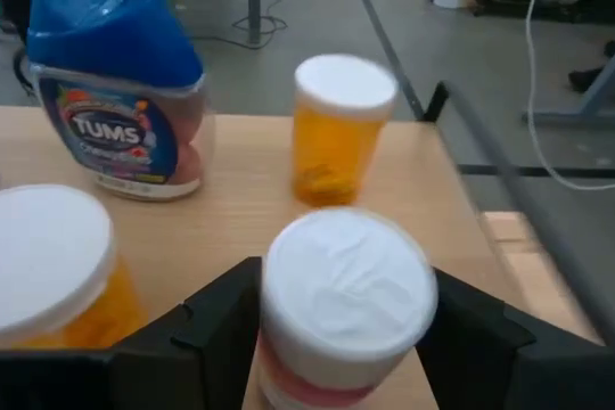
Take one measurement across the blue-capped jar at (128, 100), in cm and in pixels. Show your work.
Real span ≈ 6.9 cm
Edges: (41, 100), (206, 100)
Apparent span = 206 - 41 = 165 px
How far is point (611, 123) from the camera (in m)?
2.247
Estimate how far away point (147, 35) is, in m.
0.135
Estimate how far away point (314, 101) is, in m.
0.159
